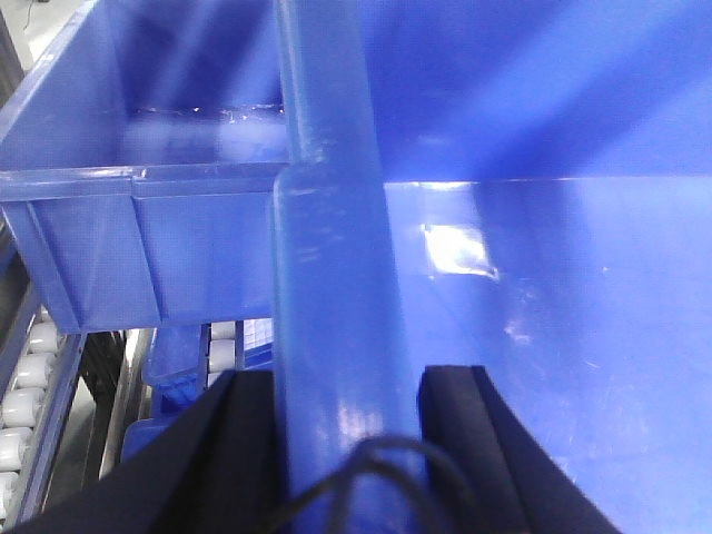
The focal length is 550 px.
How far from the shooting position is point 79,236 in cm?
40.2

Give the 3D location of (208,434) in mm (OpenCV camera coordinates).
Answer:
(-22, 31, 89)

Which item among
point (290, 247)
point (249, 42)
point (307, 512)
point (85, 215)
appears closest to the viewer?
point (307, 512)

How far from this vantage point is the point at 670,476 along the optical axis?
25.7 centimetres

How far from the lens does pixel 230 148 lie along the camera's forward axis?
0.680m

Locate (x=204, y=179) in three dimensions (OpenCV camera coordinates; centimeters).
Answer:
(-9.4, -4.3, 37.5)

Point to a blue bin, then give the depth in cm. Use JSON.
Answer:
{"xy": [556, 334], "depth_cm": 29.0}

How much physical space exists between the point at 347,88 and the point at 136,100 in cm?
62.0

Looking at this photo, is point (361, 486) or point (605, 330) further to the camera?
point (605, 330)

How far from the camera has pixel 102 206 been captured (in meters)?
0.384

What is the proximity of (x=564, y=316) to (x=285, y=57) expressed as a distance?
0.200 m

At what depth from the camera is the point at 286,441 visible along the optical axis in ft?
0.315

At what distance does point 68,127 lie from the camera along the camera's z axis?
0.503 meters

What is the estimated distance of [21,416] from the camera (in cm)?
44.4

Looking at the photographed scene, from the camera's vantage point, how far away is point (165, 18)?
0.650 meters

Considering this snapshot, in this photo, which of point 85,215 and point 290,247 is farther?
point 85,215

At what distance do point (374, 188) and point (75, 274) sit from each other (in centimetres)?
36.1

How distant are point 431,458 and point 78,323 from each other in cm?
44.2
